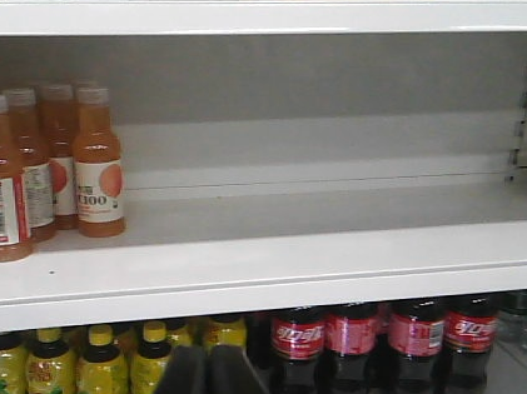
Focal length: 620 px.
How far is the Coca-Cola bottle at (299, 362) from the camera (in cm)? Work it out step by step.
True size: about 6.4 cm
Edge pixels: (273, 362), (317, 362)
Size in the image = 317 - 273 = 44 px
Depth = focal length * true size / size in the image = 620 * 6.4 / 44 = 90.2 cm
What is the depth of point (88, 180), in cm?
81.2
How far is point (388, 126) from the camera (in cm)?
102.2
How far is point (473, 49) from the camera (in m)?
0.998
